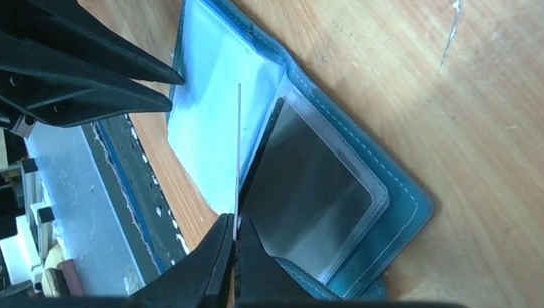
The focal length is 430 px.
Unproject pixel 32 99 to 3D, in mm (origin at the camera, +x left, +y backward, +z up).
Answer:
(126, -221, 28)

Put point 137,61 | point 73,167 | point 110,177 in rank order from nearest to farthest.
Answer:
point 137,61 < point 110,177 < point 73,167

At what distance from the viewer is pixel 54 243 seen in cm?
83.3

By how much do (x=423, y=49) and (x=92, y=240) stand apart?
0.513 metres

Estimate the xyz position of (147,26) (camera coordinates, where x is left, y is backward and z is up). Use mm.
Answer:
(79, -270, 80)

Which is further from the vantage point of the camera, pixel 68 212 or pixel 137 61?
pixel 68 212

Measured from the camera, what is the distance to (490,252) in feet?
0.398

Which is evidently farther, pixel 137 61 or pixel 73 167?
pixel 73 167

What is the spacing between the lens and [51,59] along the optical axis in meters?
0.196

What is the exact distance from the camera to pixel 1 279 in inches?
37.64

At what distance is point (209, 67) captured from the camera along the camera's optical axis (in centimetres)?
19.7

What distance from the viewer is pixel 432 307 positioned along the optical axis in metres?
0.034

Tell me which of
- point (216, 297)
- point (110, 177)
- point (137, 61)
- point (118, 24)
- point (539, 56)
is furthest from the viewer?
point (110, 177)

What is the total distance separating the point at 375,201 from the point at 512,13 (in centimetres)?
6.3

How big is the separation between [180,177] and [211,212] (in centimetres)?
4.0

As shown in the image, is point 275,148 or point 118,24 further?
point 118,24

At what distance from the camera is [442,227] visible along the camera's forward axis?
0.132 meters

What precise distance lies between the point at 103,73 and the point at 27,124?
6.9cm

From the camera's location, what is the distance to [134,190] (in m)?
0.367

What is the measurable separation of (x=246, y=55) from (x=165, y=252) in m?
0.212

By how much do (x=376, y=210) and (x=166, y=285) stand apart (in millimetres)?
78

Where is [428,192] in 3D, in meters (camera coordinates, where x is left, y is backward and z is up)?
(-0.047, -0.133, -0.012)

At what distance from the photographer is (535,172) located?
108 millimetres
